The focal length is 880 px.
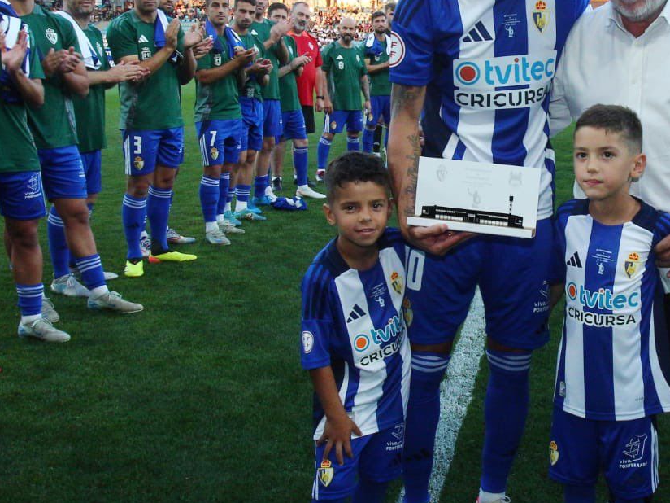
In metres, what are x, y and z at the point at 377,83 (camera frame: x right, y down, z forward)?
(0.75, -2.78, 14.67)

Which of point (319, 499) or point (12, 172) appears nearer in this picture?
point (319, 499)

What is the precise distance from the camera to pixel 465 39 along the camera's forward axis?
2842 millimetres

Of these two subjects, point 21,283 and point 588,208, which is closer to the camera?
point 588,208

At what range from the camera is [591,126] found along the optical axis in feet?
8.29

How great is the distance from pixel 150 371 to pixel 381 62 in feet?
28.2

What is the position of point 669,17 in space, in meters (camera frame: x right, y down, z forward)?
(1.06, -0.75, 2.65)

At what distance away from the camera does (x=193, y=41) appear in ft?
26.2

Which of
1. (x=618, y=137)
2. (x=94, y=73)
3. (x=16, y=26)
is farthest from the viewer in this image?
(x=94, y=73)

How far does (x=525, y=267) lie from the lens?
2.88m

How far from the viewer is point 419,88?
293 centimetres

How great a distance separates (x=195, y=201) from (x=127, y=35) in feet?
12.2

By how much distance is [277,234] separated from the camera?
31.4 feet

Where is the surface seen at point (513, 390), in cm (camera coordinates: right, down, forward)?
(64, 49, 307)

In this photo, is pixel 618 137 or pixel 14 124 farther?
pixel 14 124

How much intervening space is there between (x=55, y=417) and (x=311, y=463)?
1.42 meters

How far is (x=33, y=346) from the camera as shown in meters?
5.88

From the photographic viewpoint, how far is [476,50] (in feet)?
9.35

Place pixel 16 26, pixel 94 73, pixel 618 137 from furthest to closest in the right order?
pixel 94 73 > pixel 16 26 > pixel 618 137

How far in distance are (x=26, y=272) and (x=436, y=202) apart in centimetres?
389

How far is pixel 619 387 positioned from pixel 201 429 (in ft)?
7.80

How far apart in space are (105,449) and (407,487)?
5.50ft

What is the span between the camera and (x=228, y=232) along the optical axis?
9.45 metres
